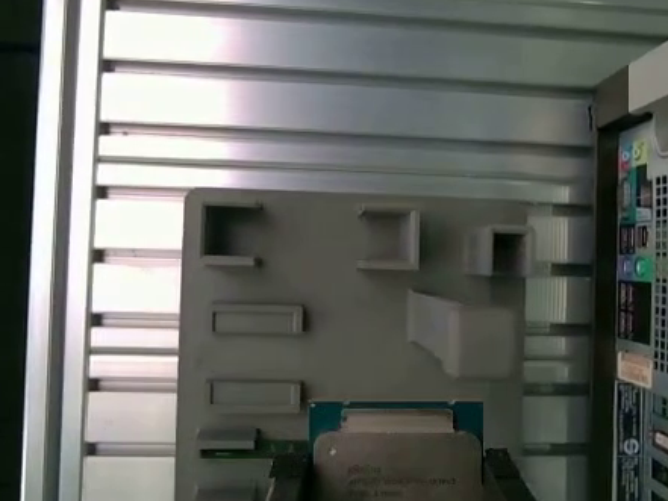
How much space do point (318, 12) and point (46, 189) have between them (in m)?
0.205

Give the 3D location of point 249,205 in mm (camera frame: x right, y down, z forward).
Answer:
(-47, -26, 341)

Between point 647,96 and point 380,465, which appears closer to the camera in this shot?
point 380,465

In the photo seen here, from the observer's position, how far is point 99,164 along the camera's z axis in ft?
1.252

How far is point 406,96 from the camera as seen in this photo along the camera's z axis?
39.0 cm

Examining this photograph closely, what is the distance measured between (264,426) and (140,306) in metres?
0.107

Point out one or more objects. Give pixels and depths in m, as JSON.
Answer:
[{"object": "cpu", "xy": [391, 500], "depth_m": 0.150}, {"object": "grey tray", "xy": [332, 273], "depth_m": 0.379}]

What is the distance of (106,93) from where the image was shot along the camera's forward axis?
14.97 inches

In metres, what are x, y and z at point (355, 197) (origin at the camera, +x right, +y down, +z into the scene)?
(0.014, -0.034, 0.381)

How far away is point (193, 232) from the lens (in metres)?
0.375

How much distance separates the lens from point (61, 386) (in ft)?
1.244

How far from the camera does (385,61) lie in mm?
389

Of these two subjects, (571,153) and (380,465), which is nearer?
(380,465)

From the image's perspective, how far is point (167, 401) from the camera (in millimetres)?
380

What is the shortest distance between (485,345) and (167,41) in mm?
277

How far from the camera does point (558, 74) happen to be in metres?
0.395

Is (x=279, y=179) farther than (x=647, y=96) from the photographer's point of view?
Yes

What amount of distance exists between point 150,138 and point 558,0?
0.934 feet
